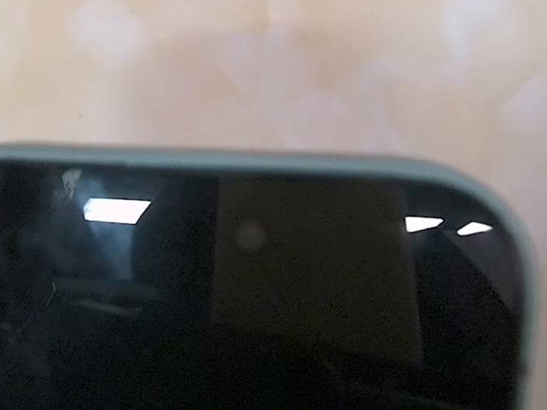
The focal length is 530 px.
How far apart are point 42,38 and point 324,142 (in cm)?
6.7

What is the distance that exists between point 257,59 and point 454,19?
4.1 centimetres

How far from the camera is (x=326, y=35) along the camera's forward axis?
113mm

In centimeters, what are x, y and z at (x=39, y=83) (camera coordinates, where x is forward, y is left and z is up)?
(11.0, 5.3, 2.6)

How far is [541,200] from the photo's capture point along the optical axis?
0.112 m

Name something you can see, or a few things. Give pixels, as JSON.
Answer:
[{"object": "phone", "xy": [222, 382]}]

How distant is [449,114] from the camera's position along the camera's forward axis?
0.113 m

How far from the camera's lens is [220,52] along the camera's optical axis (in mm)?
112

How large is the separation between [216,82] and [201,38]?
1.0 centimetres

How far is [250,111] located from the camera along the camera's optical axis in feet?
0.366

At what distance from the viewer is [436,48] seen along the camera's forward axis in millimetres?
114

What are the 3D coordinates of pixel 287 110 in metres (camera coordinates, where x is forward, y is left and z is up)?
(0.112, -0.002, 0.019)

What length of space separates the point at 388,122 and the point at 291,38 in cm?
2.6

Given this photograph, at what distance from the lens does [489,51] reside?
0.114 meters

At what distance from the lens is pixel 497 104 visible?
0.113 metres
